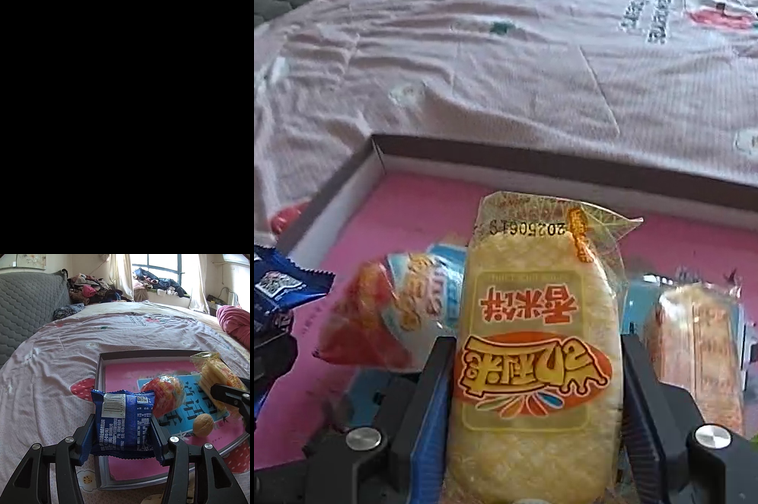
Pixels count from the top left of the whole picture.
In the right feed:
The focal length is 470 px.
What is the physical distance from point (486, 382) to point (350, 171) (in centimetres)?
21.5

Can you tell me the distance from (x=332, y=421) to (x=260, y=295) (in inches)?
2.77

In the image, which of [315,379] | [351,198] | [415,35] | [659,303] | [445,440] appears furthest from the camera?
[415,35]

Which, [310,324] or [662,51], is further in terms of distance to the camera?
[662,51]

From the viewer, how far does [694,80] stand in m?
0.332

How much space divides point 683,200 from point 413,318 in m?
0.156

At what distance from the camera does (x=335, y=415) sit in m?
0.197

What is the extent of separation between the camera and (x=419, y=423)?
3.25 inches

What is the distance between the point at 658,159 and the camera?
0.911 feet

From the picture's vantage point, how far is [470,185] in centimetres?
28.5

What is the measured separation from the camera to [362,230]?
0.274 m

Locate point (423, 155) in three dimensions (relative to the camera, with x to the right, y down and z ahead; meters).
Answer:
(-0.052, -0.060, 0.290)

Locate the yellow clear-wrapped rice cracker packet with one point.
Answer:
(537,382)

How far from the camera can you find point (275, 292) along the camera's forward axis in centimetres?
16.5

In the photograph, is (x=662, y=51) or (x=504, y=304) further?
(x=662, y=51)

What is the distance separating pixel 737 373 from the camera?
0.530 ft

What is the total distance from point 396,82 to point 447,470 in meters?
0.359

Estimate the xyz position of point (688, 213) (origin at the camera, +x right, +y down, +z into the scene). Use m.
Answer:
(0.099, -0.021, 0.242)
